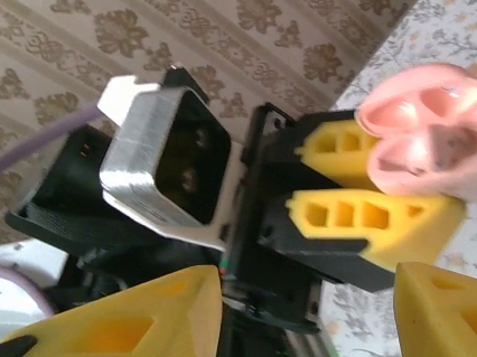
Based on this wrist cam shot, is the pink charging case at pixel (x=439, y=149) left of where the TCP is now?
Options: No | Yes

No

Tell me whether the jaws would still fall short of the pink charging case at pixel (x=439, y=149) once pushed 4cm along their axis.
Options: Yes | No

Yes

